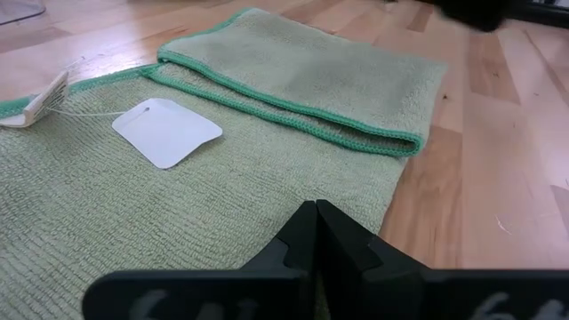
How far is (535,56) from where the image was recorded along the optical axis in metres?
0.329

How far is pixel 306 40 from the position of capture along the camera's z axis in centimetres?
27.2

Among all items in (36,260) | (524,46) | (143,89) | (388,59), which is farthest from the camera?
(524,46)

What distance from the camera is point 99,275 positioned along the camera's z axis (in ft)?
0.307

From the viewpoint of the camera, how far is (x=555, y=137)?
0.632ft

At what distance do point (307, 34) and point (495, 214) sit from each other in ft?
0.740

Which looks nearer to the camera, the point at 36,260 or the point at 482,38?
the point at 36,260

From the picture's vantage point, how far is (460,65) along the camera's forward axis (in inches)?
11.09

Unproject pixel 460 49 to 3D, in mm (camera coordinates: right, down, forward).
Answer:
(194, -127, 320)

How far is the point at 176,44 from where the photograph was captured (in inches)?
8.47

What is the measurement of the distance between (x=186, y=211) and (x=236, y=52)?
0.159 metres

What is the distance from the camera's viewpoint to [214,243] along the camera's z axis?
0.349 ft

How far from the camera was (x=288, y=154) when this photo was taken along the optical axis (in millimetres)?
150

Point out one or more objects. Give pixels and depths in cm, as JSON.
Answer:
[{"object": "white tag", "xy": [164, 132], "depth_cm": 15.0}]

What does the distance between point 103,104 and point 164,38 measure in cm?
11.3

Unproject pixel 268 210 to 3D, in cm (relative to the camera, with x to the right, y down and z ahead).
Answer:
(-0.8, 2.0, 12.0)

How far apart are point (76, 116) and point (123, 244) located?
9.3 centimetres

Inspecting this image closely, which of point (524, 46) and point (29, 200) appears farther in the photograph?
point (524, 46)
